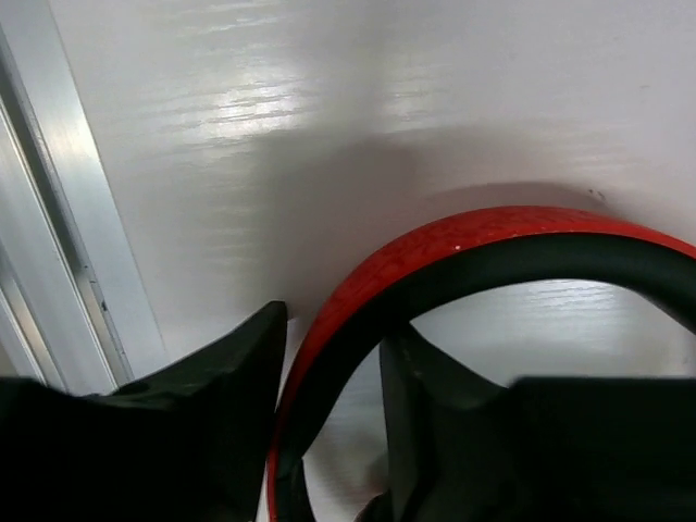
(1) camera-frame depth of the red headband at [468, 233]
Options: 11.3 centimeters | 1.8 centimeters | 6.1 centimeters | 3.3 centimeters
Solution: 11.3 centimeters
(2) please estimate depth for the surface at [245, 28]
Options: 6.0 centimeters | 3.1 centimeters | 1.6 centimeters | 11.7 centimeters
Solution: 11.7 centimeters
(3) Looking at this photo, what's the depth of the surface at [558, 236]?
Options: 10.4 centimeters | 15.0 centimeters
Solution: 10.4 centimeters
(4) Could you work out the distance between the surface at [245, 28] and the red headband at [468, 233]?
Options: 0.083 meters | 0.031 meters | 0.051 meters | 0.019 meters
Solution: 0.083 meters
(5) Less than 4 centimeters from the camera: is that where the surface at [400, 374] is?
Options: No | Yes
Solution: No
